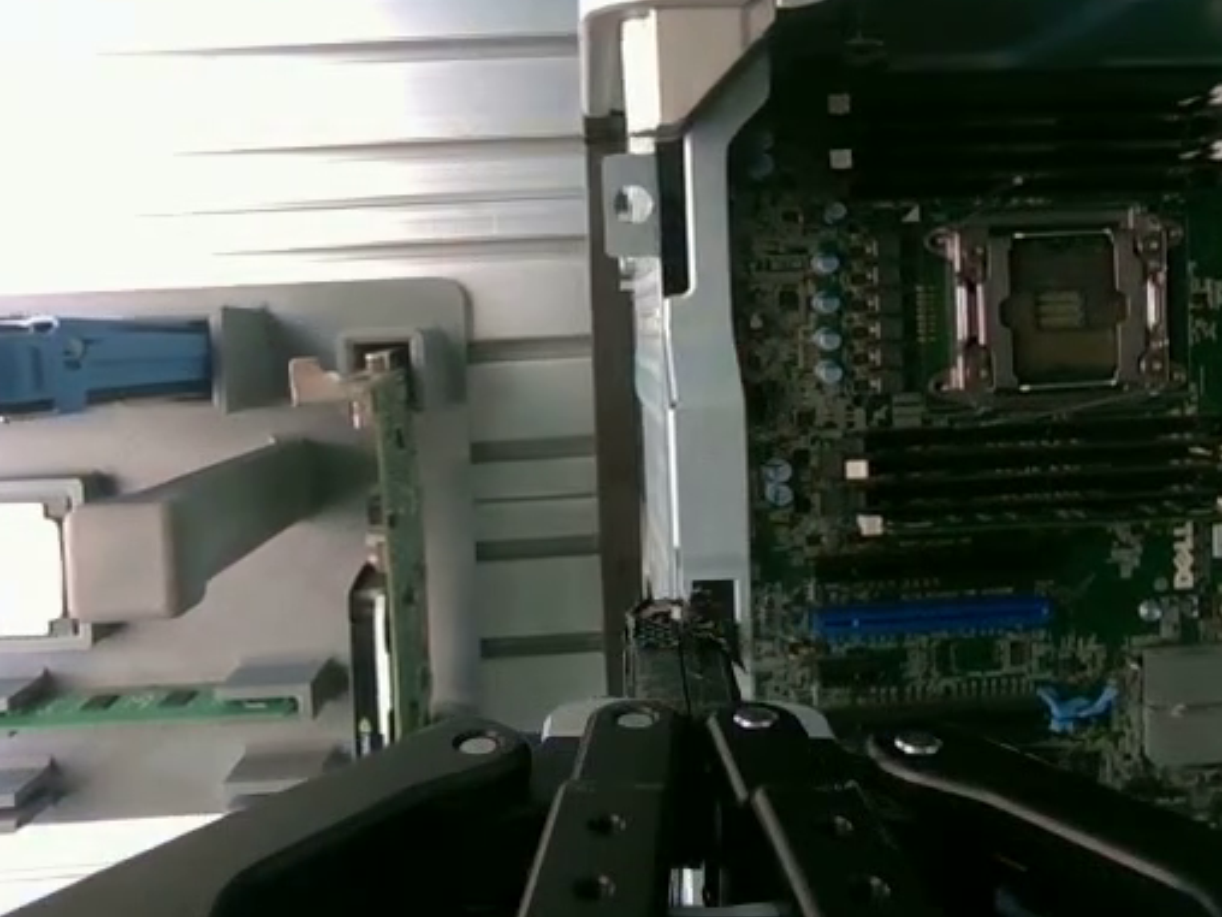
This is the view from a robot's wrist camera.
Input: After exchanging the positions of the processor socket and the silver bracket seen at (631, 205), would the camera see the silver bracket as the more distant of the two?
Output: yes
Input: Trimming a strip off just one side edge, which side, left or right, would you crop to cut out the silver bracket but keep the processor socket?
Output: left
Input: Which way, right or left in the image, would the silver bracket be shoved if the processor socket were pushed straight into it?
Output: left
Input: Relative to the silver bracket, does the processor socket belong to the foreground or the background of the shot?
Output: the background
